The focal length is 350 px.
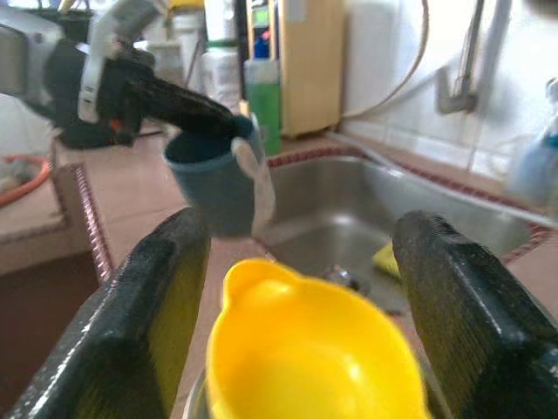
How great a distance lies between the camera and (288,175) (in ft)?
2.202

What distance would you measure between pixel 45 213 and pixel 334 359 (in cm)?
72.5

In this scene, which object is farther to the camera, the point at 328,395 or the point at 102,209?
the point at 102,209

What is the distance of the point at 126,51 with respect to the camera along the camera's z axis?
0.230 meters

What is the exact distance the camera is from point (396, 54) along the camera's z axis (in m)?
0.658

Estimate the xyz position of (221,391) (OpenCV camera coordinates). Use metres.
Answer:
(-0.025, 0.082, 0.153)

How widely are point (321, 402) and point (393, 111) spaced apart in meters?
0.615

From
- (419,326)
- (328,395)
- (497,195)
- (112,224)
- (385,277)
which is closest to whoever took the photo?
(419,326)

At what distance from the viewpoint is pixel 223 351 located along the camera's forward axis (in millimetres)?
182

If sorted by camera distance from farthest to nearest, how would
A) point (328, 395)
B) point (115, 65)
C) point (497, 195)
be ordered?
point (497, 195), point (115, 65), point (328, 395)

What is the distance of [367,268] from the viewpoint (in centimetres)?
61.4

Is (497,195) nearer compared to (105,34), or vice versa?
(105,34)

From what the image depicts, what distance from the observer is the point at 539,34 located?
467 millimetres

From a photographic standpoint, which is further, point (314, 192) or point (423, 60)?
point (314, 192)

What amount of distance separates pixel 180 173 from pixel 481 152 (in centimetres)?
51.4

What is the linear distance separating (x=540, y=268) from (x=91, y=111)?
42.3cm

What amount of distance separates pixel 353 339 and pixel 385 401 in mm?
37

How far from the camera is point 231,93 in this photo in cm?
94.8

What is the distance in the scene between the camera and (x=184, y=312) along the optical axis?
76mm

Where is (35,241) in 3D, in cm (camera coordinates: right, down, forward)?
(-46.5, 7.0, 66.2)

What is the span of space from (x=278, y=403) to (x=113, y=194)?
1.450 ft

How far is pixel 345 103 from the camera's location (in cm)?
80.3

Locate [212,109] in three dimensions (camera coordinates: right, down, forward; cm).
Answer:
(-5.1, -7.3, 26.9)
